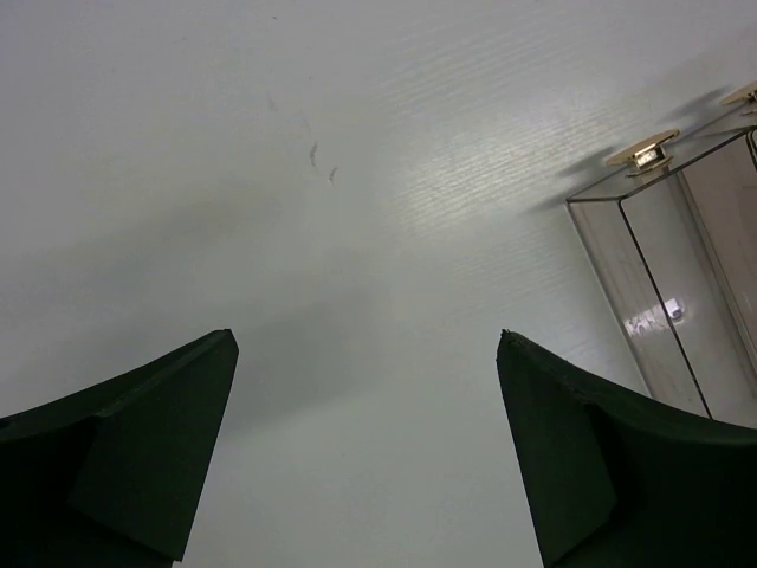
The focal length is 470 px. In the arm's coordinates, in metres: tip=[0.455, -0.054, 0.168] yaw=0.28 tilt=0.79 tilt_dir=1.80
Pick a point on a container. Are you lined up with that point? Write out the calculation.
Container: pixel (662, 272)
Going straight down, the gripper lands at: (359, 293)
Error right in the image ≈ 0.209 m
Error up in the image ≈ 0.012 m
Image right, in the arm's axes = (cos(yaw), sin(yaw)) = (cos(0.28), sin(0.28)) = (0.961, 0.276)
Image up, in the arm's axes = (-sin(yaw), cos(yaw)) = (-0.276, 0.961)
Move = error right × image right + error up × image up = 0.209 × (0.961, 0.276) + 0.012 × (-0.276, 0.961) = (0.198, 0.069) m
New position = tip + move = (0.455, -0.054) + (0.198, 0.069) = (0.653, 0.015) m
Length of the move = √(0.198² + 0.069²) = 0.210 m
Lined up (within 0.02 m)? 0.210 ≥ 0.02, so no
